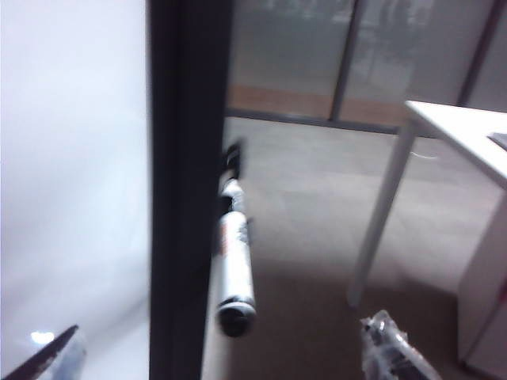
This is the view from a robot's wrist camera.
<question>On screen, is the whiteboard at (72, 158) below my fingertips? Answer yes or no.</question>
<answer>no</answer>
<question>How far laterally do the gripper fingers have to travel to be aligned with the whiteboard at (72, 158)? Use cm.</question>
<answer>left 8.5 centimetres</answer>
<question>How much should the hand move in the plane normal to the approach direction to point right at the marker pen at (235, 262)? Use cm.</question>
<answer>left 0.4 centimetres, then down 4.4 centimetres</answer>
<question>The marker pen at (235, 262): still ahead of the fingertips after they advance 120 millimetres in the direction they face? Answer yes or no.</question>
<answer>no</answer>
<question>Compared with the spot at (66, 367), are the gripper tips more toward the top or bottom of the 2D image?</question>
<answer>top</answer>
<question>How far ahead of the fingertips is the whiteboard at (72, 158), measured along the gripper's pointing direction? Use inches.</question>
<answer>3.8 inches</answer>
